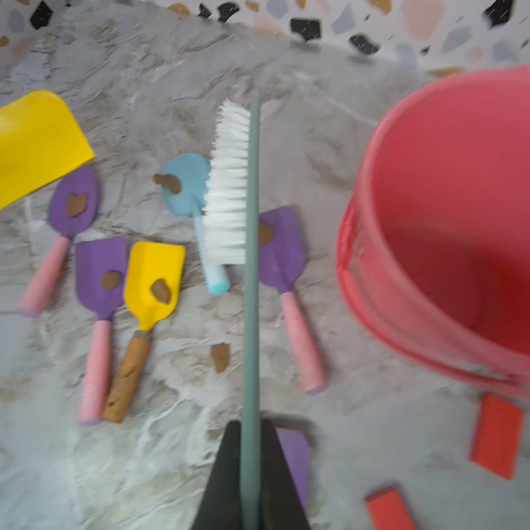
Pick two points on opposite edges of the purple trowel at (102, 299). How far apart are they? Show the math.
Physical size: about 18.1 cm
Edge pixels: (101, 239), (104, 400)
Size in the image = sqrt((104 - 101)^2 + (400 - 239)^2) = 161 px
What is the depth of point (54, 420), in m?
0.353
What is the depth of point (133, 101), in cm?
52.4
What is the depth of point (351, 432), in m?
0.322
